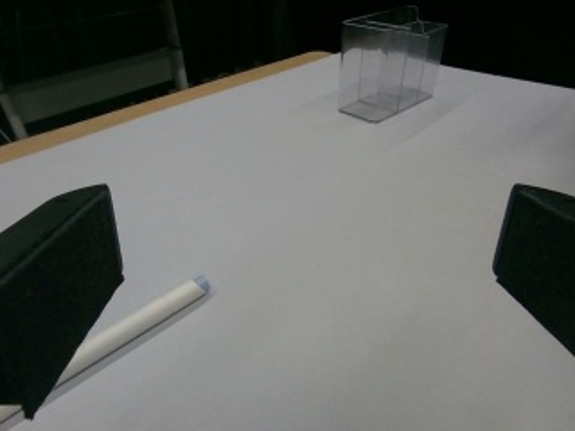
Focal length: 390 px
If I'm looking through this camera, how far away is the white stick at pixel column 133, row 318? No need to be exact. about 22 centimeters
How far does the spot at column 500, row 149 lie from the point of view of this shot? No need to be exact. about 40 centimeters
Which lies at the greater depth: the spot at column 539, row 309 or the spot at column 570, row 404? the spot at column 570, row 404
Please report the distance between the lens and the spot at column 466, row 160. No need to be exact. about 38 centimeters
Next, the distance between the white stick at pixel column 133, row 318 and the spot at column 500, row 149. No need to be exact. about 37 centimeters
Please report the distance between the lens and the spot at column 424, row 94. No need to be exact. about 50 centimeters
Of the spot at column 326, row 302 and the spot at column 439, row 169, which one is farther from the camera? the spot at column 439, row 169
